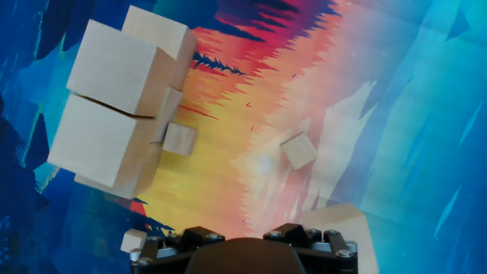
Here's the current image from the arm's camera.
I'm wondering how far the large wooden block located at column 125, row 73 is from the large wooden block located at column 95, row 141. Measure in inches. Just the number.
2.4
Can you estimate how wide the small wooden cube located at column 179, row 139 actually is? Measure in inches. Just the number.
1.2
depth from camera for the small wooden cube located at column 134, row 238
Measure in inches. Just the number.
15.1
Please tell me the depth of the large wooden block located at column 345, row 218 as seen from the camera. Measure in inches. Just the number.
13.4
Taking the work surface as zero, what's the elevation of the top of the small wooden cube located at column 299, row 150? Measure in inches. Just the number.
1.2
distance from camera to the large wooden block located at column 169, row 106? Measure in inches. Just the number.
14.1
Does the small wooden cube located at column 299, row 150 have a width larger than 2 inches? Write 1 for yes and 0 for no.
0
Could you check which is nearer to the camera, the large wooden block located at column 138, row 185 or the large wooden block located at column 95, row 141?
large wooden block located at column 95, row 141
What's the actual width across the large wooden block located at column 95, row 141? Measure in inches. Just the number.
3.0
